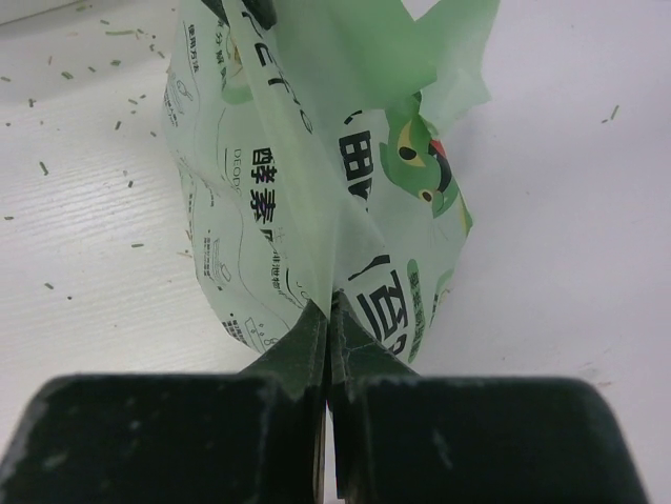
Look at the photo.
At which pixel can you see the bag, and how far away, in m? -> (314,158), 0.112 meters
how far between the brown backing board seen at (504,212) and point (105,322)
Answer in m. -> This image doesn't seem to have a brown backing board in it.
